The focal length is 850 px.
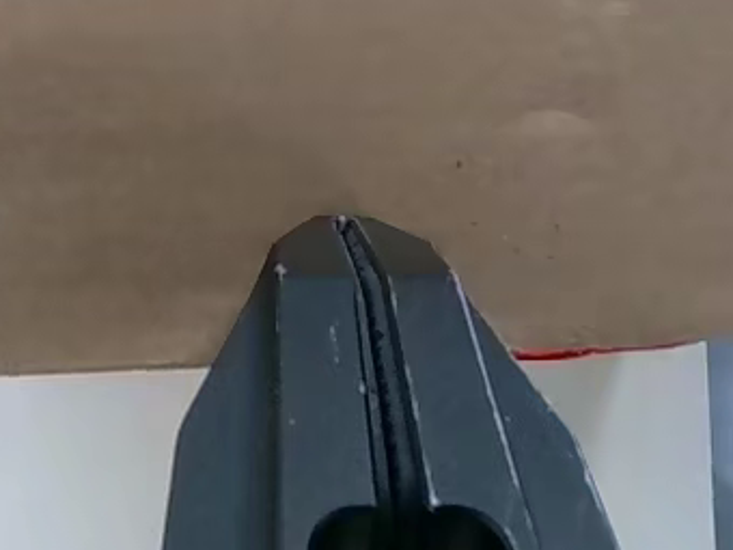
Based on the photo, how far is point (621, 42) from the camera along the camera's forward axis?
0.346 feet

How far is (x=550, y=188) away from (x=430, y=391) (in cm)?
4.6

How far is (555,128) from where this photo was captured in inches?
4.08

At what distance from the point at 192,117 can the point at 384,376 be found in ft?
0.141

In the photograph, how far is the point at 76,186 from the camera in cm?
9.1

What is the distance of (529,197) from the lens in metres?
0.103

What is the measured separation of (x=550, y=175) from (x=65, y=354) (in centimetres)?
5.9

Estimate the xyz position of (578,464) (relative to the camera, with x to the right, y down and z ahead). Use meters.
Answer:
(0.015, 0.014, 0.065)

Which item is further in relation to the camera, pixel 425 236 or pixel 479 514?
pixel 425 236

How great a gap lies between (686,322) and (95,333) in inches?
2.73

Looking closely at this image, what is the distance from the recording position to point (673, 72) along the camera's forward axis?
10.7 centimetres

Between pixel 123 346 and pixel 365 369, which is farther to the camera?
pixel 123 346

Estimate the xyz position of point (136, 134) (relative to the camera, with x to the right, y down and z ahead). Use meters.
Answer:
(-0.026, -0.016, 0.093)

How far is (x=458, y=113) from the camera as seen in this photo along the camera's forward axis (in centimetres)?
10.1

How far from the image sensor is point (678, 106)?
0.350 feet

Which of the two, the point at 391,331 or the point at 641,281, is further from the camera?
the point at 641,281

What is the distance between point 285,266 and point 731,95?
6.5 cm

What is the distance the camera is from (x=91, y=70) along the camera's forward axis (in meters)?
0.091

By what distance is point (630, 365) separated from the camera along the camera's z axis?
0.182 metres

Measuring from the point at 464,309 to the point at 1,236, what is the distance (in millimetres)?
50

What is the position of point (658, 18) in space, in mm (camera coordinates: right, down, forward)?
(36, -32, 107)
